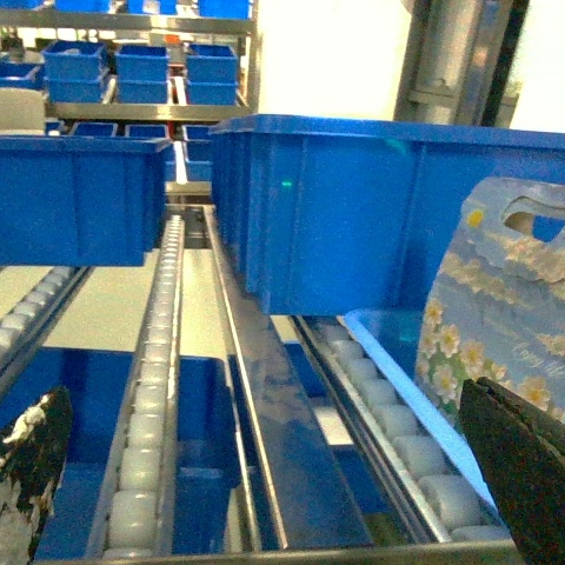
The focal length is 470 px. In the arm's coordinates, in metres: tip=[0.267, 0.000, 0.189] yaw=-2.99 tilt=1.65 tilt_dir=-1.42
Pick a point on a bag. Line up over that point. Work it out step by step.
Bag: pixel (518, 319)
Spot straight below the gripper: below the image
Gap right in the image ~ 0.160 m
Gap up in the image ~ 0.152 m
Image right, in the arm's axes = (cos(yaw), sin(yaw)) = (cos(-2.99), sin(-2.99)) = (-0.989, -0.151)
Image up, in the arm's axes = (-sin(yaw), cos(yaw)) = (0.151, -0.989)
Move = gap right * image right + gap up * image up = 0.160 * (-0.989, -0.151) + 0.152 * (0.151, -0.989) = (-0.135, -0.174) m
New position = tip + move = (0.267, 0.000) + (-0.135, -0.174) = (0.132, -0.174) m
Length of the move = sqrt((-0.135)**2 + (-0.174)**2) = 0.220 m
Lined up to begin with (within 0.02 m)? 0.220 >= 0.02, so no
